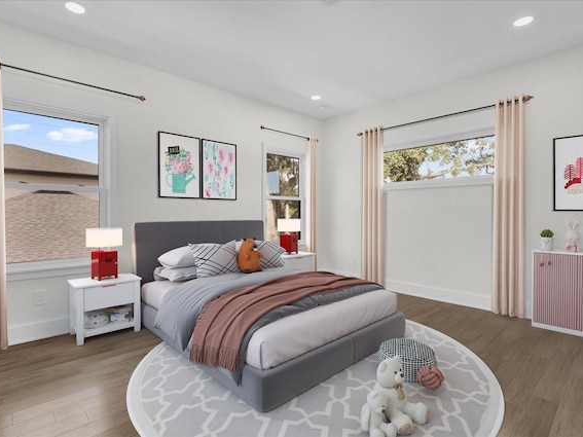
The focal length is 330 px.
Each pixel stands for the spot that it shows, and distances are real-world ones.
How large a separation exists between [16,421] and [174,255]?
179cm

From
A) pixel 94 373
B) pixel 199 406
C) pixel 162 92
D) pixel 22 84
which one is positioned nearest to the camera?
pixel 199 406

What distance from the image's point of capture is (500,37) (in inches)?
126

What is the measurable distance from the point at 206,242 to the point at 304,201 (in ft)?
7.07

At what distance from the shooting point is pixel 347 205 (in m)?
5.60

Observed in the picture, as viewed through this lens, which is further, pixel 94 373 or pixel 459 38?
pixel 459 38

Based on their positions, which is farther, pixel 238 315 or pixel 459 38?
pixel 459 38

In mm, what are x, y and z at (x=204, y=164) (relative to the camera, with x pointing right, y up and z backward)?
(-1137, 707, -4250)

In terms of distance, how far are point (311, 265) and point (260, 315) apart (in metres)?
2.99

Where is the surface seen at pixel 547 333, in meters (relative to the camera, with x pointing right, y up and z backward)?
(2.52, -1.13, -3.30)

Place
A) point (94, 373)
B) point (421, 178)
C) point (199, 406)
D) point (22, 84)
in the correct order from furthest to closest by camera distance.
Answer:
1. point (421, 178)
2. point (22, 84)
3. point (94, 373)
4. point (199, 406)

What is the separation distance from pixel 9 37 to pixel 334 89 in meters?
3.50

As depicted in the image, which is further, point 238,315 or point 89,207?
point 89,207

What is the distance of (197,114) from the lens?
4210mm

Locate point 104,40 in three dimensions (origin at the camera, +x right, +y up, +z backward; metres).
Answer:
(-1.82, 1.73, -3.17)

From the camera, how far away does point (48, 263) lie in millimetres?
3200

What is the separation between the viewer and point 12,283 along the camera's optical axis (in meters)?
2.94

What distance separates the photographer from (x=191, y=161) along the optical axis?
4.13m

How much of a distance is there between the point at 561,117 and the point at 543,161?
476 mm

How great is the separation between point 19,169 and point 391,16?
366 centimetres

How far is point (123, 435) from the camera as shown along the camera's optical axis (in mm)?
1734

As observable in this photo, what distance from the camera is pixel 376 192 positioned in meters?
5.09

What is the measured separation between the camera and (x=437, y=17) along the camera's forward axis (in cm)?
287
